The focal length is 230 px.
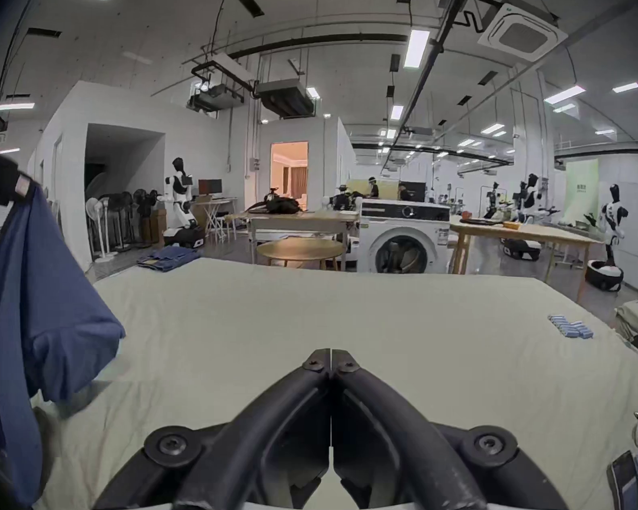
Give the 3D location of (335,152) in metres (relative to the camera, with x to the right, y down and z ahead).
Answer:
(0.425, -2.835, 5.890)

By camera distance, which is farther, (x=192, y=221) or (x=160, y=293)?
(x=192, y=221)

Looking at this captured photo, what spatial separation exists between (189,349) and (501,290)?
1039mm

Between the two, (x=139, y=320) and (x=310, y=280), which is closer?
(x=139, y=320)

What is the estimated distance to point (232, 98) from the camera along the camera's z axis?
4.63 m

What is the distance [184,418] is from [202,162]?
19.812 ft

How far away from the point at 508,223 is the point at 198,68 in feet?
18.29

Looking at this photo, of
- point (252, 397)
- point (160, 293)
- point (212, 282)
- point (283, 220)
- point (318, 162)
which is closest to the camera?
point (252, 397)

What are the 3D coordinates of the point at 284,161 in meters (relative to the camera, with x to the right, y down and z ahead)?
(-1.060, -2.825, 6.548)

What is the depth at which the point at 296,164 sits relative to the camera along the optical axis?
651.1cm

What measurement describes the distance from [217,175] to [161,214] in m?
2.07

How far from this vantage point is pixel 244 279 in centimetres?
84.4

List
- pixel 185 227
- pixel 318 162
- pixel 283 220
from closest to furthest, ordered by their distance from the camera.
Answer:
pixel 283 220, pixel 185 227, pixel 318 162

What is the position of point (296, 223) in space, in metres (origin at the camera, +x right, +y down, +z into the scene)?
(-0.164, -0.221, 1.609)

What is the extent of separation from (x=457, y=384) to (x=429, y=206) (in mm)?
1185

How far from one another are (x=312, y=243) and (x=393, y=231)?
88.2 cm

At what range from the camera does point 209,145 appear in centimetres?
511.9

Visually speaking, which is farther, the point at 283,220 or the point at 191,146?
the point at 191,146

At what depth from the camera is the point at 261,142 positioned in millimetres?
6119

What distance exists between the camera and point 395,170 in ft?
24.26

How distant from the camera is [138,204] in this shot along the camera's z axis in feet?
12.08

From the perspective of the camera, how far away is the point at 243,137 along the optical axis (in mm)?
5469

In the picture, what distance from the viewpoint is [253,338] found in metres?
0.48
